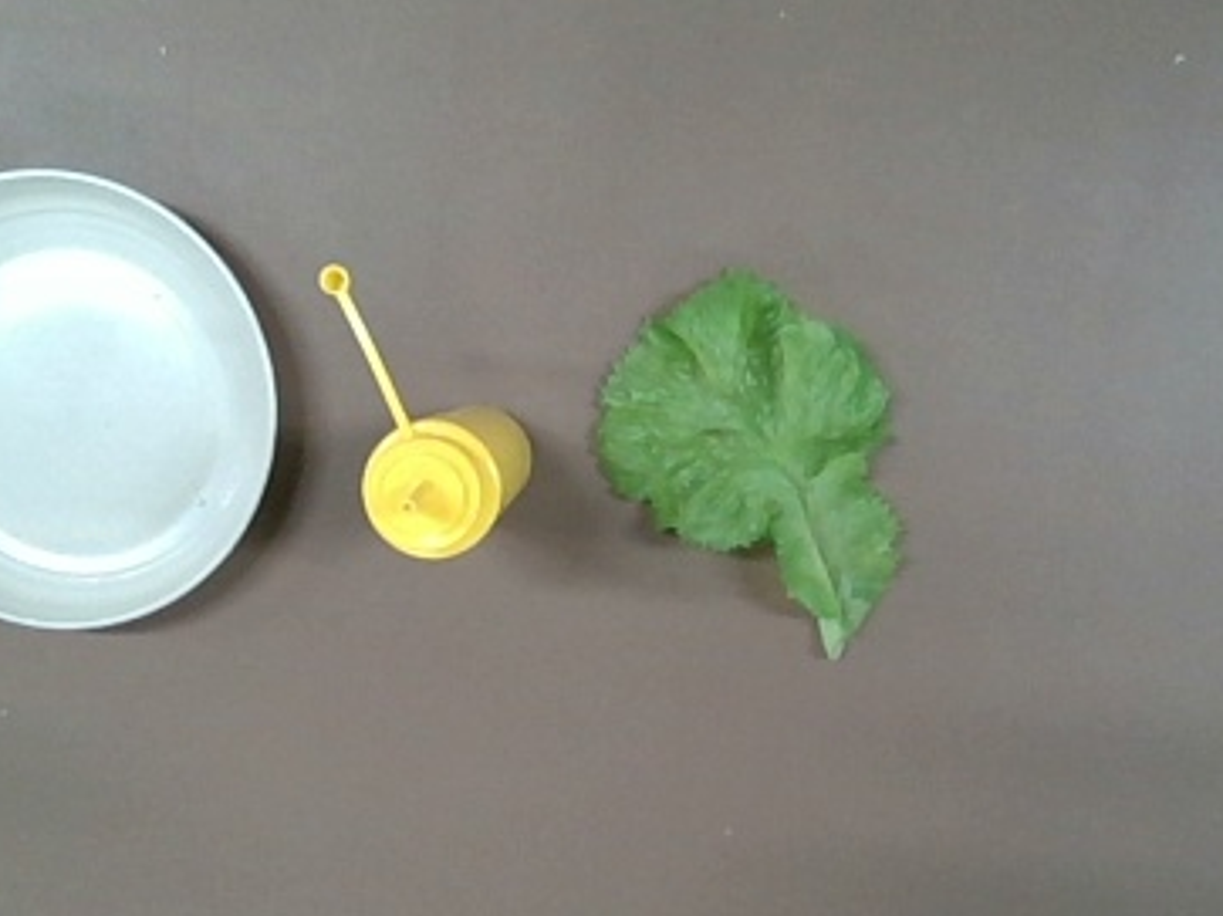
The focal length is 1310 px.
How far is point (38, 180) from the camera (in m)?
0.554
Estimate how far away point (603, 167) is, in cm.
56.2
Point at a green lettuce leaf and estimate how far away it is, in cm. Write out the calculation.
Position in the image: (741, 427)
Edges: (637, 342), (901, 542)
Apparent size = sqrt((901 - 637)^2 + (542 - 342)^2) = 331 px
Real size ≈ 14.5 cm
Depth = focal length * real size / apparent size = 1310 * 14.5 / 331 = 57.4 cm
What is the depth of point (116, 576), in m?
0.589
